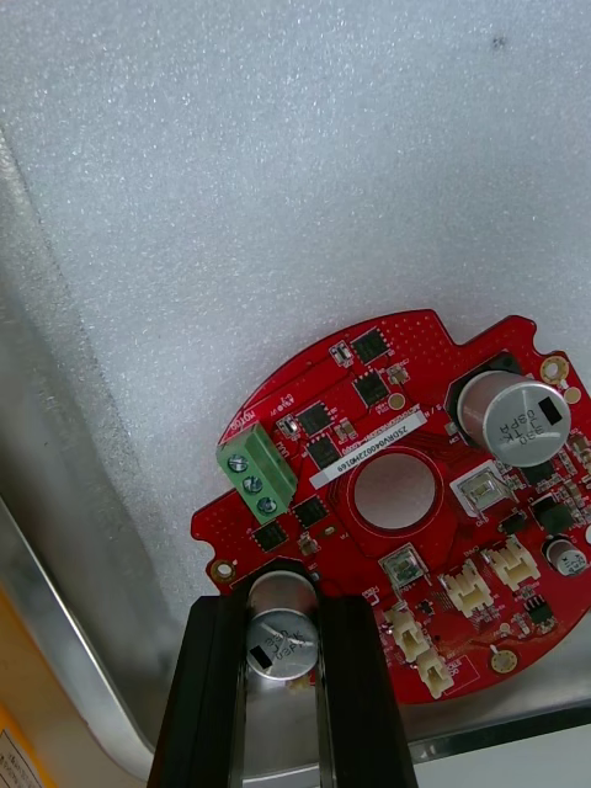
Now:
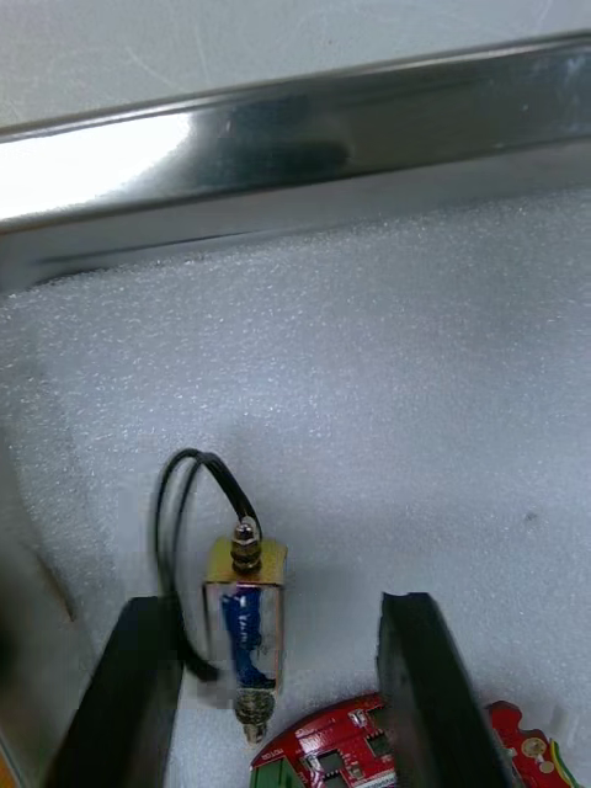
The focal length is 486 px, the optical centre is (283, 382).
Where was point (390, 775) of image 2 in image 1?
[389, 431]
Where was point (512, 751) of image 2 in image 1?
[531, 378]
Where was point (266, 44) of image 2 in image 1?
out of view
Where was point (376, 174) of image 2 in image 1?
out of view
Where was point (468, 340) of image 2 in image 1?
out of view
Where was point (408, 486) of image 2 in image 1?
out of view
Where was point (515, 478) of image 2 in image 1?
out of view
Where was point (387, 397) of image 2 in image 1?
out of view
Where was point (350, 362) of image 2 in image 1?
out of view
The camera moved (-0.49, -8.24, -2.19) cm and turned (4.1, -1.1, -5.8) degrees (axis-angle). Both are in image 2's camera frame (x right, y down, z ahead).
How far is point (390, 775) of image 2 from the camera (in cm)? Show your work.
Same point in image 1: (389, 431)
Lens distortion: too large to triangulate
Depth ≈ 12.4 cm
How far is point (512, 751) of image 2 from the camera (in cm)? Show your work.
Same point in image 1: (531, 378)
Lens distortion: too large to triangulate
Depth ≈ 12.2 cm
